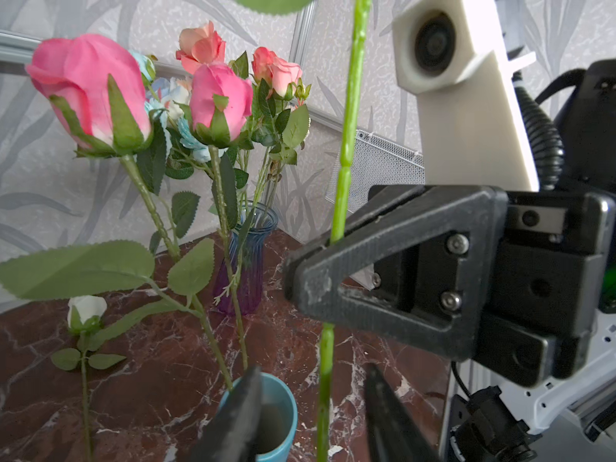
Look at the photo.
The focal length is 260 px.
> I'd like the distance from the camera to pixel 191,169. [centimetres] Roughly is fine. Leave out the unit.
37
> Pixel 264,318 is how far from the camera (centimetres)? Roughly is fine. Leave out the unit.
59
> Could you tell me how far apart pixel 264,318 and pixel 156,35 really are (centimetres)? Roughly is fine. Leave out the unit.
56
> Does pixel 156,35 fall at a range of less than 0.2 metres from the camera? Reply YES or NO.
NO
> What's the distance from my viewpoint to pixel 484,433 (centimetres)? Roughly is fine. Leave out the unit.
40
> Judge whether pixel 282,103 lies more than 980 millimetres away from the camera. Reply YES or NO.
NO
